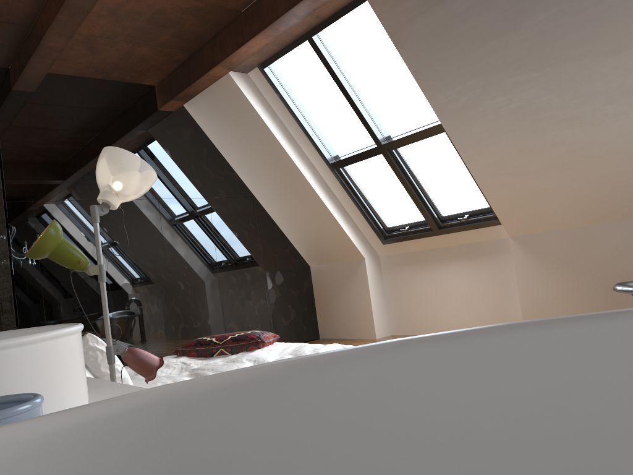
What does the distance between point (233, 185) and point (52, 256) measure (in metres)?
4.88

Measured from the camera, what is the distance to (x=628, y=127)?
3962mm

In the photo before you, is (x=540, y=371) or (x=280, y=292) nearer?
(x=540, y=371)

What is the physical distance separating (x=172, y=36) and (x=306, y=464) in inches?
224

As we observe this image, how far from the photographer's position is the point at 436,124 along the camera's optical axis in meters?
5.11

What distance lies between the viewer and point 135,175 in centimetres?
235

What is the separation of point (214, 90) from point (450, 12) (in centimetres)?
301

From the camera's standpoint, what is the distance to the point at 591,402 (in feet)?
0.68

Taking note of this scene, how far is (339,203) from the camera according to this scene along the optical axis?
262 inches

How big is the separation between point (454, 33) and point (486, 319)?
3031 mm

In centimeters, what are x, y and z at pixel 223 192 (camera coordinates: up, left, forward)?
(57, 117, 691)

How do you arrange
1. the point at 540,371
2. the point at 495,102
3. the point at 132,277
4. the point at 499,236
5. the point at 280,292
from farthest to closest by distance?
the point at 280,292, the point at 132,277, the point at 499,236, the point at 495,102, the point at 540,371

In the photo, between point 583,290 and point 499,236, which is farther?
point 499,236

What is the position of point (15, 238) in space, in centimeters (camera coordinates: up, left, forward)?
(-1, 294, 535)

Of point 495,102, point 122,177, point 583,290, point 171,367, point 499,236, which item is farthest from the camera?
point 499,236

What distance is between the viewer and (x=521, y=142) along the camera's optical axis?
4519 mm

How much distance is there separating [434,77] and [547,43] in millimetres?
941

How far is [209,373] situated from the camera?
3292 millimetres

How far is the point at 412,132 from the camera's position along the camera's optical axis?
5368 mm

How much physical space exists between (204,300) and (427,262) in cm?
267

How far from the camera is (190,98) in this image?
625 cm

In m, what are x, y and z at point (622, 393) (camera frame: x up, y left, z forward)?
(-0.06, -0.12, 0.21)

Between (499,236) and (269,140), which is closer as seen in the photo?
(499,236)
